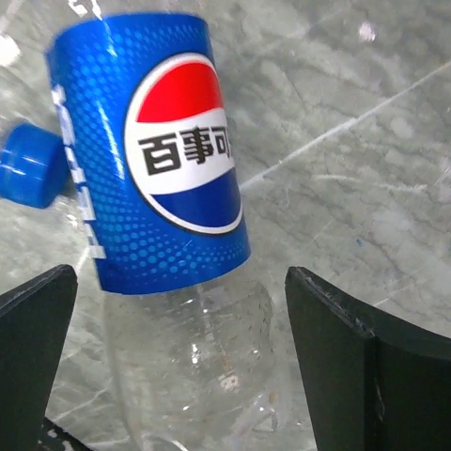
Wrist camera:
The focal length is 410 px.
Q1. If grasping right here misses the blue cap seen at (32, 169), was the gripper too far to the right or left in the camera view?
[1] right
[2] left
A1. [1] right

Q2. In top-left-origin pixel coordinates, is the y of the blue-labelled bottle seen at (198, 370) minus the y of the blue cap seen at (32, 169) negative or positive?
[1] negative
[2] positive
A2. [2] positive

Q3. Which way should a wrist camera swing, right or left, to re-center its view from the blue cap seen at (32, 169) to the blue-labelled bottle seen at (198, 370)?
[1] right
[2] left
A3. [1] right

